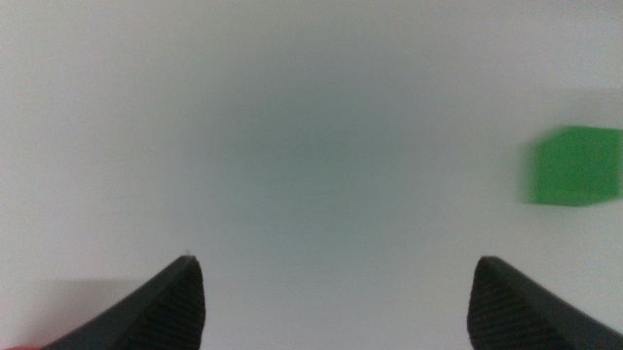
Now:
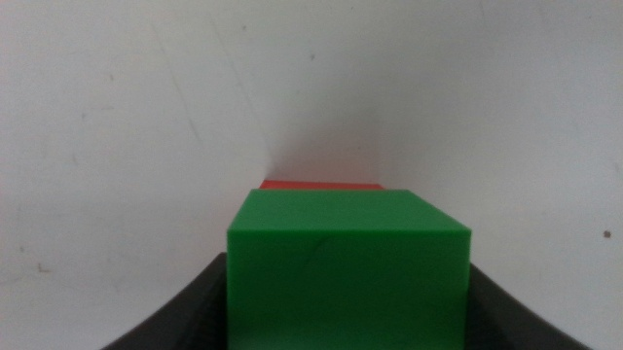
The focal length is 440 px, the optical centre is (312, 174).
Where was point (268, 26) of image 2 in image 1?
[38, 247]
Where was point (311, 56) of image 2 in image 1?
[62, 262]
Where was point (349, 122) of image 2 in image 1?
[81, 299]
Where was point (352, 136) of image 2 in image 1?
[82, 307]
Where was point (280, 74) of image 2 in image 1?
[43, 272]
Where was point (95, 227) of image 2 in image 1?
out of view
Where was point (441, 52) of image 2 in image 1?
[135, 257]
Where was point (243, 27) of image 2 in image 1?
[24, 248]
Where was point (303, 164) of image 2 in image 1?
[52, 324]
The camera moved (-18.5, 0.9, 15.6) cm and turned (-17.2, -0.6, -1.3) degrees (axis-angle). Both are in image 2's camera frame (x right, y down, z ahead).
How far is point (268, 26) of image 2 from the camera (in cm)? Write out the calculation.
In image 1: (38, 247)
Lens distortion: small
Corrected for the turn = (38, 247) rotated by (17.2, 0.6, 1.3) degrees = (45, 108)
Parallax in x = 45 - 268 = -223 px
Pixels from centre = 45 - 312 = -267 px
Depth = (focal length × move right - pixels from centre × move ahead) / parallax = (440 × (-18.5) - (-267) × 15.6) / (-223) = (-8140 - (-4165.2)) / (-223) = -3974.8 / (-223) = 17.8 cm
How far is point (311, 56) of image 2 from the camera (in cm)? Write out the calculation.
In image 1: (62, 262)
Lens distortion: small
Corrected for the turn = (62, 262) rotated by (17.2, 0.6, 1.3) degrees = (71, 123)
Parallax in x = 71 - 311 = -240 px
Pixels from centre = 71 - 312 = -241 px
Depth = (focal length × move right - pixels from centre × move ahead) / parallax = (440 × (-18.5) - (-241) × 15.6) / (-240) = (-8140 - (-3759.6)) / (-240) = -4380.4 / (-240) = 18.3 cm
